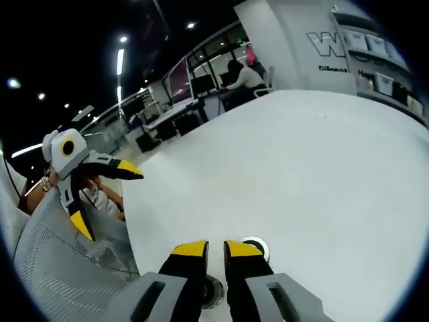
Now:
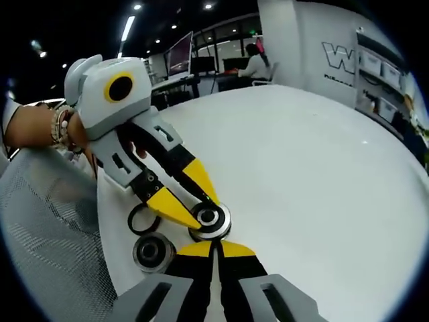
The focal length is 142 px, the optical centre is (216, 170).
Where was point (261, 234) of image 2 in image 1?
[296, 254]
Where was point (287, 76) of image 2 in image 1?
[285, 77]
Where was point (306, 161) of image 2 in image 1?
[326, 171]
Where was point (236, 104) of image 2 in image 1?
[247, 122]
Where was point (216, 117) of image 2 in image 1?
[230, 141]
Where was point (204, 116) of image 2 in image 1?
[219, 141]
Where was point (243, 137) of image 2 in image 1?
[262, 158]
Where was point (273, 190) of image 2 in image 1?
[301, 209]
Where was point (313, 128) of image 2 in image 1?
[325, 131]
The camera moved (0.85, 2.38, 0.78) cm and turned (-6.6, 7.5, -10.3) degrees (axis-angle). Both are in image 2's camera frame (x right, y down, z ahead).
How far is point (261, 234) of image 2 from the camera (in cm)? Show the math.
In image 1: (296, 254)
Lens distortion: too large to triangulate
Depth by eye ≈ 12.4 cm
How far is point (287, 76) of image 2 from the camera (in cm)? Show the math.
In image 1: (285, 77)
Lens distortion: too large to triangulate
Depth by eye ≈ 159.8 cm
